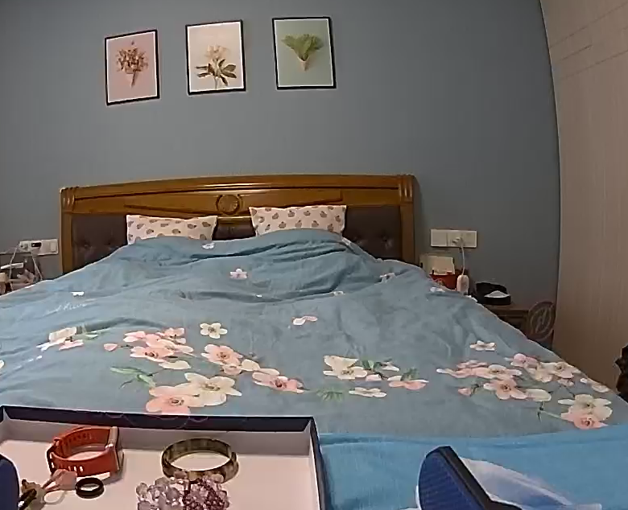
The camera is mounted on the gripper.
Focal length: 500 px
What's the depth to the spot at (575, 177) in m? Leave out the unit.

2.32

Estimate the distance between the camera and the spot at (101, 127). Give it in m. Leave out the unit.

2.42

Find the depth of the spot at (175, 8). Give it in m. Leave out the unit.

2.37

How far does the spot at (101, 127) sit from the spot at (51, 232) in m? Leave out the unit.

0.65

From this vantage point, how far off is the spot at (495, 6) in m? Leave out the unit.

2.41

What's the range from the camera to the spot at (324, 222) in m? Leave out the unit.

2.24

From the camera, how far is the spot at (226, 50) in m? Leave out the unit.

2.40

